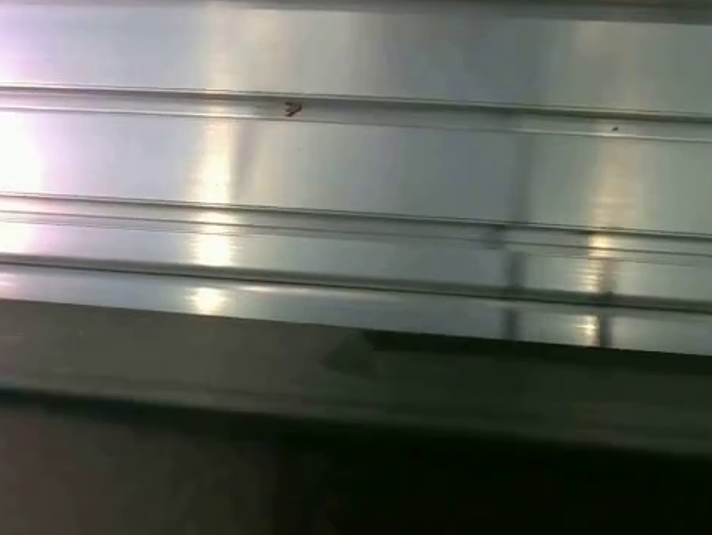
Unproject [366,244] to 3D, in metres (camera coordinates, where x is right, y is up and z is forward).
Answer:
(0.004, 0.008, 0.215)

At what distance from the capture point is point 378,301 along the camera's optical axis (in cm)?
21.4

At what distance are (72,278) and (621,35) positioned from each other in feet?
0.71

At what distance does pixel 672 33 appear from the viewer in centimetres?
21.2

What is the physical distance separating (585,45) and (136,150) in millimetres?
166

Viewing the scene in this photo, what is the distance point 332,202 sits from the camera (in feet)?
0.71

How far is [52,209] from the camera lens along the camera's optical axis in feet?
0.72

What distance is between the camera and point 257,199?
216 millimetres

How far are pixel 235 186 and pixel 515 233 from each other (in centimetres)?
10.2

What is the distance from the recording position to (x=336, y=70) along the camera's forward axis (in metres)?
0.22

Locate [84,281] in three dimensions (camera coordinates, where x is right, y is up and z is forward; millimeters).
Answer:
(-102, -5, 217)

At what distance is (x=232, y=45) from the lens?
0.712 feet

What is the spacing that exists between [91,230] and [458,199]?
0.14 meters

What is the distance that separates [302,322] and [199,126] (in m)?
0.08

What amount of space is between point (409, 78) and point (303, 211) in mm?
61

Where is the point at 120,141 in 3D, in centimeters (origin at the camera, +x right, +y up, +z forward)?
(-8.8, 4.7, 21.8)

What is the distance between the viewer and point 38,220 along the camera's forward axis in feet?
0.72

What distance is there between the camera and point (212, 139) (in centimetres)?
21.7
